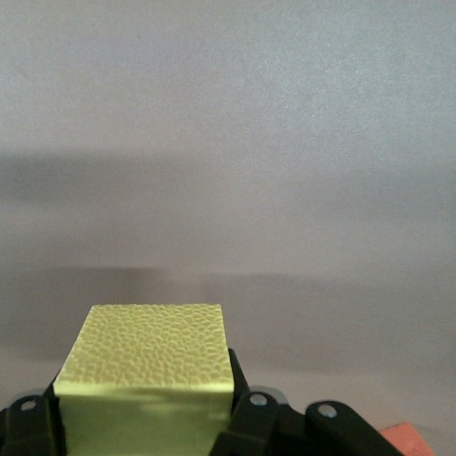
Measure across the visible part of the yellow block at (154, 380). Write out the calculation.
Actual size ~ 5.8 cm
Opposite edges: (55, 380), (233, 380)
Apparent size = 233 - 55 = 178 px
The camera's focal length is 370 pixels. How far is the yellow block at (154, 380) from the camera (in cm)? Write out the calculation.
Distance from the camera = focal length * actual size / apparent size = 370 * 5.8 / 178 = 12.1 cm
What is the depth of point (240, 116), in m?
0.221
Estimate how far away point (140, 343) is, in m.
0.136
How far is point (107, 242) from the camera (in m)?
0.245
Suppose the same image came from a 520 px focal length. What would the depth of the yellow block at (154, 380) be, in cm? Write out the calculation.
Distance from the camera = focal length * actual size / apparent size = 520 * 5.8 / 178 = 16.9 cm
